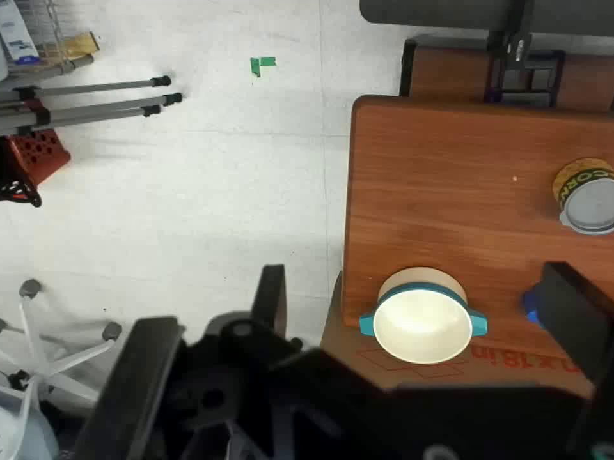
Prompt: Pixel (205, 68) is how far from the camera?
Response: 1.35 meters

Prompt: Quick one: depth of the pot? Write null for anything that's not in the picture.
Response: 0.61 meters

